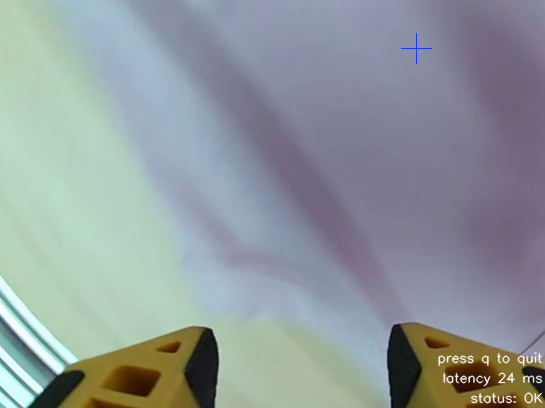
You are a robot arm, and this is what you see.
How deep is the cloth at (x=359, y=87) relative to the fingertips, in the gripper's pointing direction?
Around 10.6 centimeters forward.
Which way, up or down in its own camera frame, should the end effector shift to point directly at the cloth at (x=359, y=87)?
Move up in the image.
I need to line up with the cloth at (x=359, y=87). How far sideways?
I'd say 2.6 centimeters to the right.
